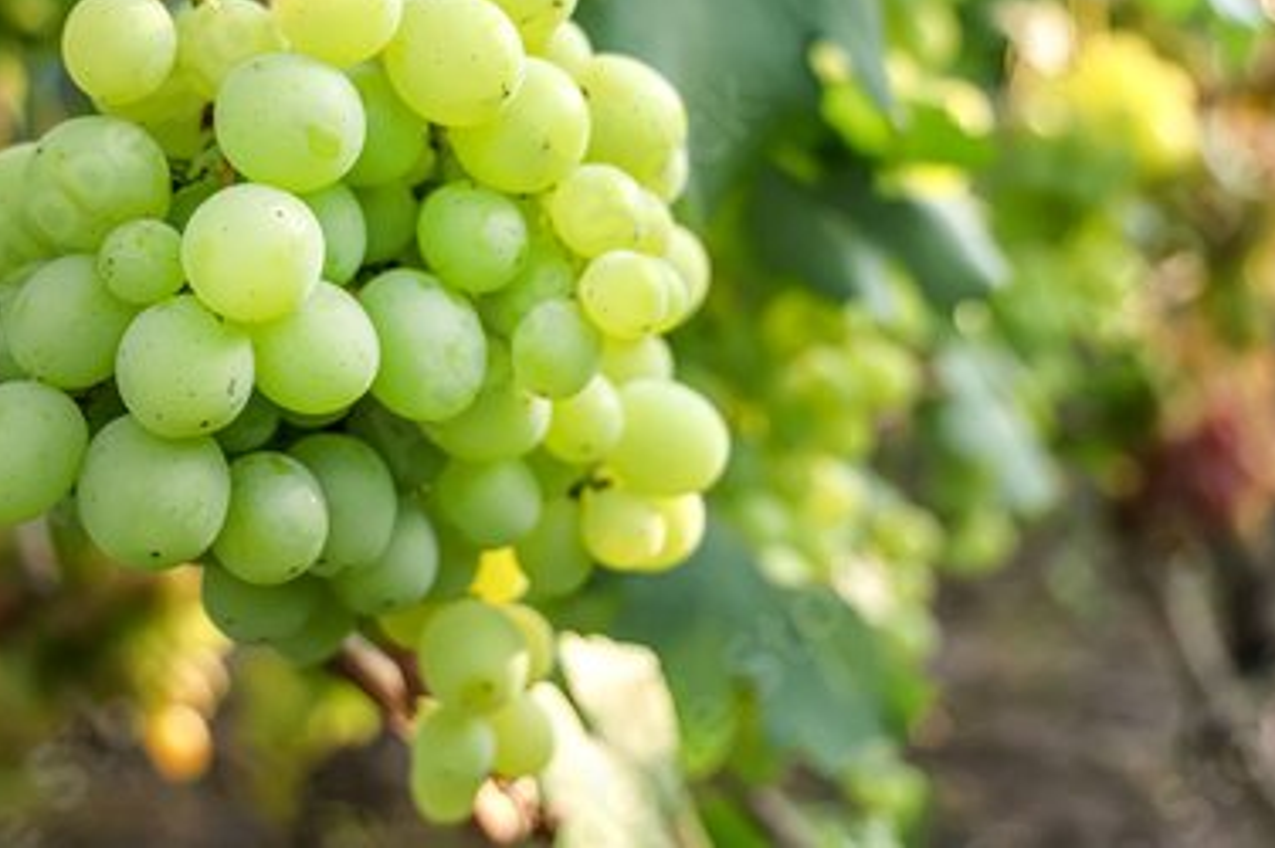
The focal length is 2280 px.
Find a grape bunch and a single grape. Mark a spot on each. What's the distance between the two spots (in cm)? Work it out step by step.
Grape bunch: pixel (350, 303), depth ~ 30.9 cm
Single grape: pixel (154, 496), depth ~ 29.9 cm
Difference across the image ~ 3.5 cm
Depth difference = 30.9 - 29.9 = 1.0 cm
Total distance = sqrt(difference across the image**2 + depth difference**2) = sqrt(3.5**2 + 1.0**2) = 3.6 cm
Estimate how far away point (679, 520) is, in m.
0.366
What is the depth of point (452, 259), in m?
0.322
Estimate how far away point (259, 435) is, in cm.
31.6
